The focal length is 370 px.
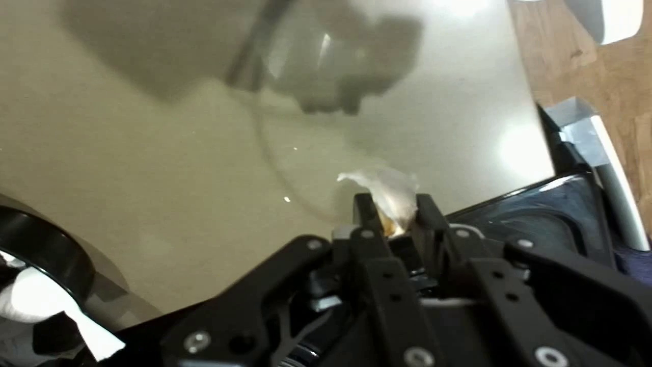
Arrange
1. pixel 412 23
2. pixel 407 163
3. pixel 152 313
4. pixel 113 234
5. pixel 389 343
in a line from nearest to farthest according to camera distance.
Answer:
1. pixel 389 343
2. pixel 412 23
3. pixel 407 163
4. pixel 113 234
5. pixel 152 313

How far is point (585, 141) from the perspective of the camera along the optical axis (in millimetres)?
252

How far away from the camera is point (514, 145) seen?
25.6cm

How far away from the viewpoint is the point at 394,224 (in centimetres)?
15.4

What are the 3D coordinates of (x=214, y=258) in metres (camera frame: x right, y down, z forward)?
(-0.104, 0.067, 0.344)

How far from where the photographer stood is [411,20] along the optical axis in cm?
20.9

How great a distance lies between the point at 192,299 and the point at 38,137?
203 millimetres

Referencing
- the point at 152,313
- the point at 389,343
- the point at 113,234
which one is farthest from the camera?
the point at 152,313

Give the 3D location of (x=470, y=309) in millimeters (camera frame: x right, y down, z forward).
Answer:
(36, 32, 95)

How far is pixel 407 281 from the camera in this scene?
0.314 ft

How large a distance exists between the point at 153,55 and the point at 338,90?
0.116m

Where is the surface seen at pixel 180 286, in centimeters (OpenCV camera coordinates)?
(-14.8, 10.1, 37.4)

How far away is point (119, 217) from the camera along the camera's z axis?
0.318m

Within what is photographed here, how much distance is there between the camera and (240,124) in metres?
0.257

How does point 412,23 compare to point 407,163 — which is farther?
point 407,163

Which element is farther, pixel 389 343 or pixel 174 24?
pixel 174 24

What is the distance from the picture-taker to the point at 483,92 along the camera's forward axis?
0.766ft

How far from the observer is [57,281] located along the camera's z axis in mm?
299

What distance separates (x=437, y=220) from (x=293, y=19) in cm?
14.3

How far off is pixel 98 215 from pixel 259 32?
21.8 cm

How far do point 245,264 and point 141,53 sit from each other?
0.198 m

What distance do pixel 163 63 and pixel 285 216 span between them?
0.143 metres

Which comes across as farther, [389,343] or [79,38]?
[79,38]
